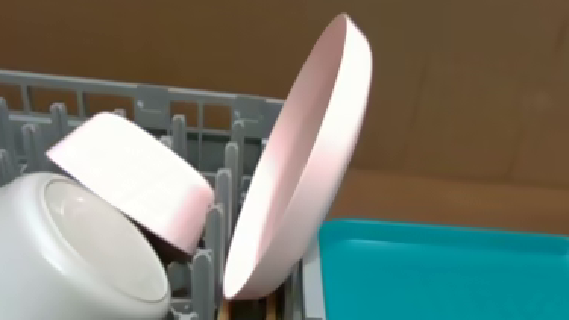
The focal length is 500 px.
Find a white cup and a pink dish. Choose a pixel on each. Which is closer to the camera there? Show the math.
White cup: pixel (50, 273), depth ≈ 20.1 cm
Pink dish: pixel (266, 260), depth ≈ 23.9 cm
Comparison: 20.1 < 23.9
Answer: white cup
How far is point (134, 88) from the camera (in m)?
0.47
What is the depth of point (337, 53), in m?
0.29
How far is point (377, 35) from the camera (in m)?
0.54
